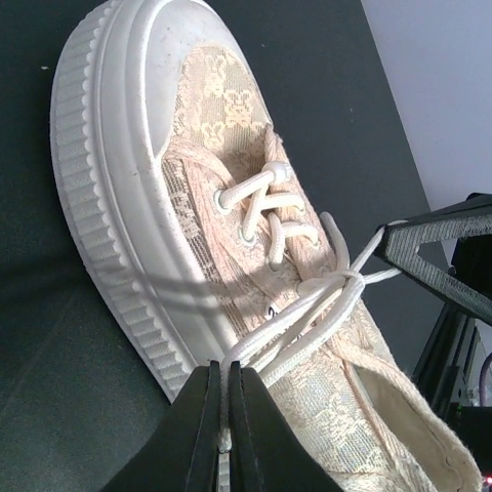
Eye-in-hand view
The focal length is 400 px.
Measured along the approach axis, the fingertips are short of the single half-knot @ (350, 277) by 5.1 cm.
Lining up the fingers on the single half-knot @ (350, 277) means moving them 4.4 cm to the right and 0.2 cm up.
